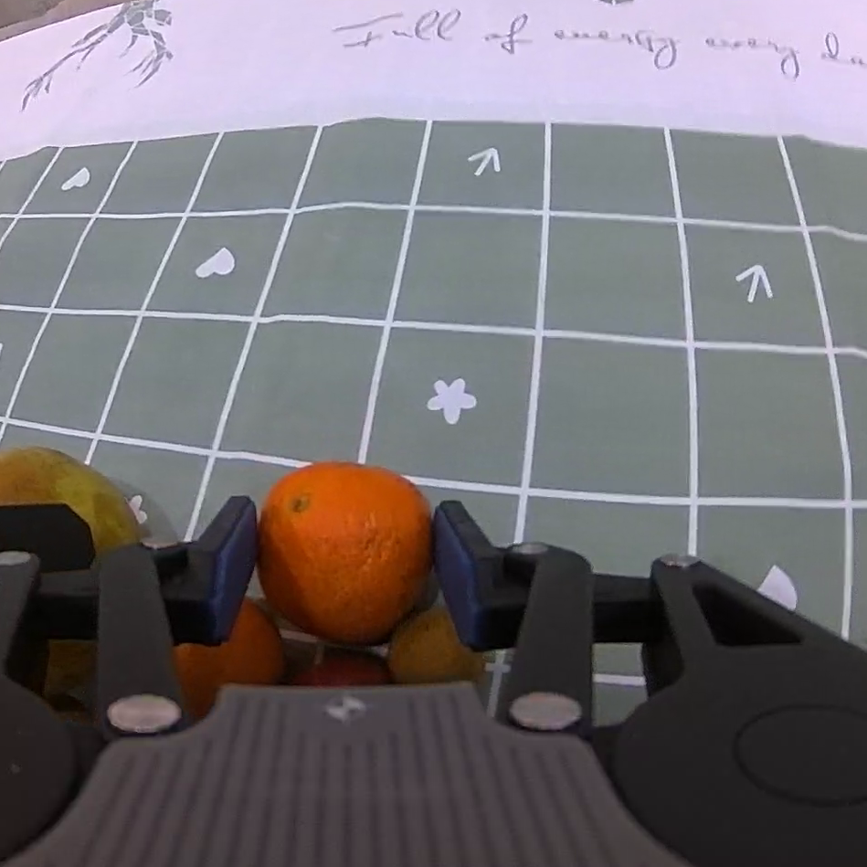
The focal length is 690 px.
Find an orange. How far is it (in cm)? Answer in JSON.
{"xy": [344, 560], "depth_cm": 13.2}
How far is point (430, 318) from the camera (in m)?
0.216
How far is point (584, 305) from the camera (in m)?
0.205
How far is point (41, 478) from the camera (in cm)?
16.2
